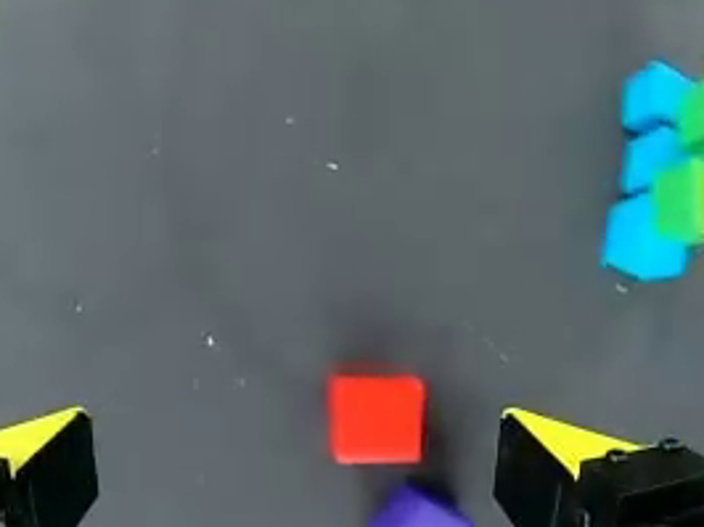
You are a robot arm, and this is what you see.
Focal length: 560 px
- For a two-finger grasp, how wide is the red cube seen at 371,411? I need it in centimetres. A rough figure will do.
- approx. 3 cm
- Estimate depth: the red cube seen at 371,411. I need it in centimetres. A rough figure will do.
- approx. 19 cm
